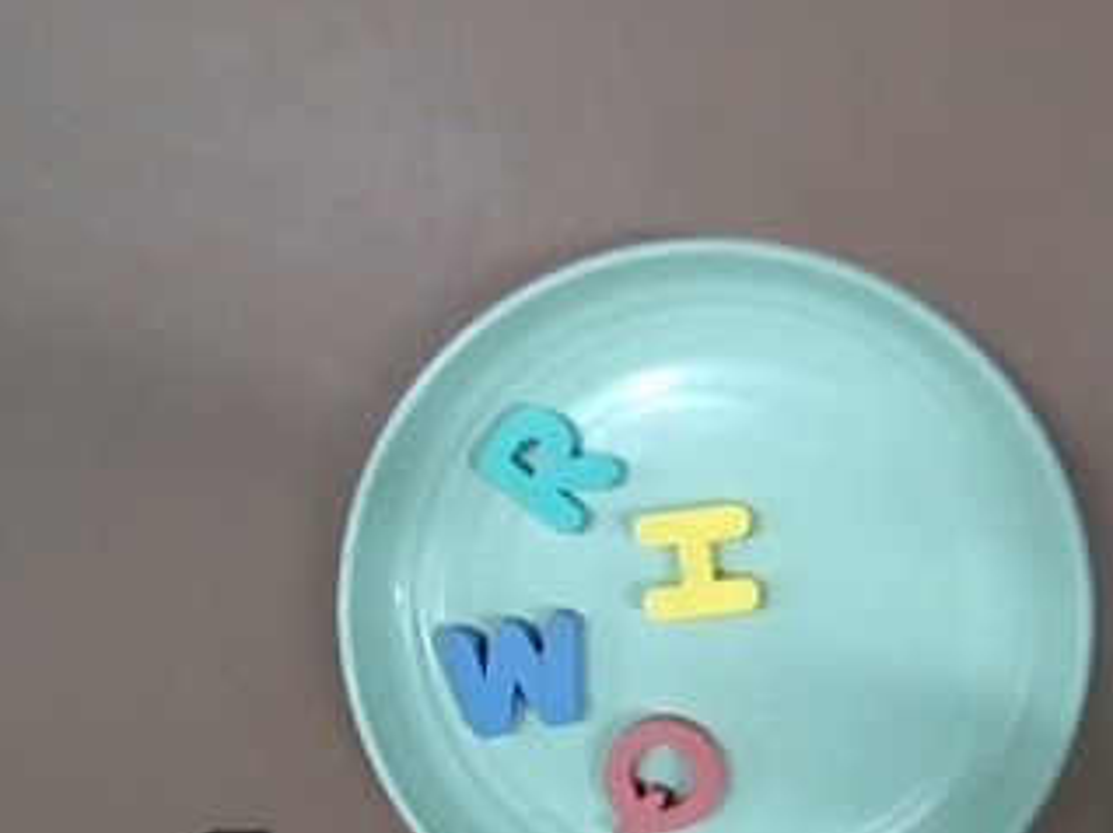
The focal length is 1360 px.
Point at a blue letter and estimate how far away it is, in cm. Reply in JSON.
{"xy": [498, 666], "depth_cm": 37.9}
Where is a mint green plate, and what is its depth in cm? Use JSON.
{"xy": [897, 701], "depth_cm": 37.8}
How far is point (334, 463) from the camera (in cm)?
38.8
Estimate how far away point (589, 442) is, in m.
0.379
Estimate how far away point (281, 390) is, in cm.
38.8
